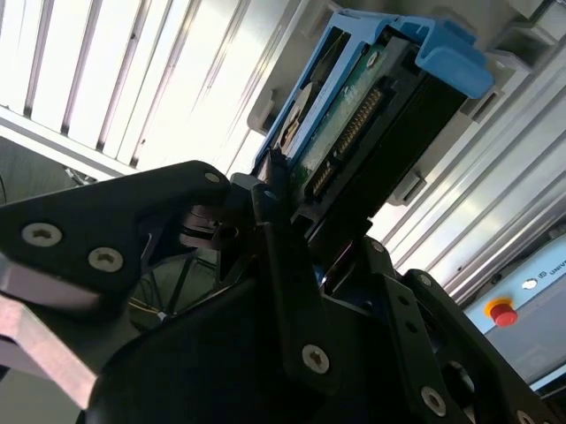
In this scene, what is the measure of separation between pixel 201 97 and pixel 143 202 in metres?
0.31

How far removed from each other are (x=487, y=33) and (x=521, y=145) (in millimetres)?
133

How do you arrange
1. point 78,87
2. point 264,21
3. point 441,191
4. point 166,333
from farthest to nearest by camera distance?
point 441,191 → point 78,87 → point 264,21 → point 166,333

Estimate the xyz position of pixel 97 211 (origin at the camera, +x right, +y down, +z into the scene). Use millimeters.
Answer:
(-40, 0, 77)

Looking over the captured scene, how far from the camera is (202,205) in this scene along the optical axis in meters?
0.10

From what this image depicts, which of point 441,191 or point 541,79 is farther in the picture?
point 441,191

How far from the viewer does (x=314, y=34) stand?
331 millimetres

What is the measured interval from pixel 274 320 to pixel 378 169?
0.06 metres

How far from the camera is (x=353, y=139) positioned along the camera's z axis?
0.11 m

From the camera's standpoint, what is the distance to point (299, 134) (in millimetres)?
165

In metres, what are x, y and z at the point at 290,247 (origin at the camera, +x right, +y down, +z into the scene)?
(0.002, 0.010, 0.091)

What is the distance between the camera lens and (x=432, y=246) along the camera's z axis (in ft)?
1.51

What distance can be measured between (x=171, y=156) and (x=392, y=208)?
27.1 centimetres

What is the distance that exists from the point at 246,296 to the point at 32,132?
424 mm

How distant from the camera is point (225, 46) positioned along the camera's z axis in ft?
1.12

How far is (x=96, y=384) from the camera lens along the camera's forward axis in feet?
0.18

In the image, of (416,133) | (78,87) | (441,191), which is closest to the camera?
(416,133)

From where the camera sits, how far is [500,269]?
1.550ft

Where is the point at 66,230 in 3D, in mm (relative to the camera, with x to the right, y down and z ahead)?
(-42, 4, 69)

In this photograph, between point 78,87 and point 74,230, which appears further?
point 78,87

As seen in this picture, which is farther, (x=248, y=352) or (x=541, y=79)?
(x=541, y=79)

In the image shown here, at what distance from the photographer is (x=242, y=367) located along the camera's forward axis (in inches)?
2.53

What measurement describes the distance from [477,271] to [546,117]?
0.21 metres
